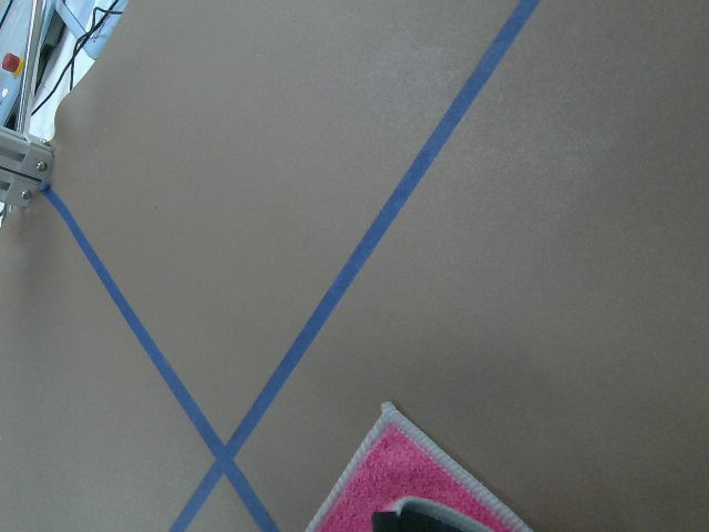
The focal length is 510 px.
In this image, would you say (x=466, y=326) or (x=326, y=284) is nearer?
(x=466, y=326)

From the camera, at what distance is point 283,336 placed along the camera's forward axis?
0.30 m

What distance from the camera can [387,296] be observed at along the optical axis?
0.26 meters

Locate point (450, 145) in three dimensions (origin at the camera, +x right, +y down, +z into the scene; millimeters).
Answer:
(49, -60, 261)

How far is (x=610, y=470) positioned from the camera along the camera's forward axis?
0.628 feet

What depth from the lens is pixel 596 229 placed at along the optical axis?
213mm

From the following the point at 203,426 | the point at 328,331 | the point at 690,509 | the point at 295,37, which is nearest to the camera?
the point at 690,509

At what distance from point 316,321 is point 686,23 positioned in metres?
0.22

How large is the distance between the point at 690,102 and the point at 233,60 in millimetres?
300

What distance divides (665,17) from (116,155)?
1.351ft

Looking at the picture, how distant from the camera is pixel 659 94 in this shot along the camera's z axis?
21.0 centimetres

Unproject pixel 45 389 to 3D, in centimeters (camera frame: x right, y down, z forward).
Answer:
(-26.0, 10.6, 42.9)

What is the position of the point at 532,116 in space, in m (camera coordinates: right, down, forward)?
(0.083, -0.069, 0.240)

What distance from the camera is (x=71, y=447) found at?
0.39 meters

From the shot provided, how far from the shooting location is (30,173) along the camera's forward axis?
1.634 ft

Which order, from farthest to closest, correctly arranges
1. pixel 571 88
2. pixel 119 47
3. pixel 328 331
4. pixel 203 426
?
pixel 119 47
pixel 203 426
pixel 328 331
pixel 571 88

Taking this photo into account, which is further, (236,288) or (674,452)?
(236,288)

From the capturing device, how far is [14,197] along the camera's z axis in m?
0.50

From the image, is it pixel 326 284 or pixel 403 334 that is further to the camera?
pixel 326 284

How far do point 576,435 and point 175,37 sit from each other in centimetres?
42.6

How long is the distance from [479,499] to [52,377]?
373mm

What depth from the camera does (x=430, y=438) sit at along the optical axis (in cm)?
23.3

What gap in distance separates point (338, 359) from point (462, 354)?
0.227ft
